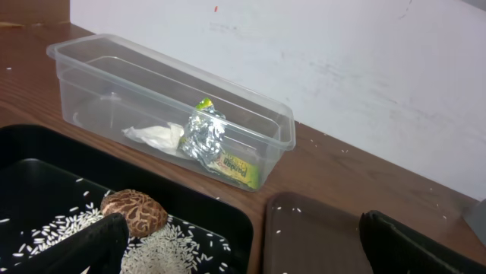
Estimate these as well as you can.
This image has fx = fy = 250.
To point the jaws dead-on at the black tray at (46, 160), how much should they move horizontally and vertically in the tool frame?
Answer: Shift 21.6 centimetres to the left and 6.7 centimetres down.
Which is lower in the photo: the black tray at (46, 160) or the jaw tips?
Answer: In the photo, the jaw tips appear lower than the black tray at (46, 160).
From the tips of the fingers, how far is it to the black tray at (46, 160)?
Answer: About 27.5 centimetres from the black tray at (46, 160).
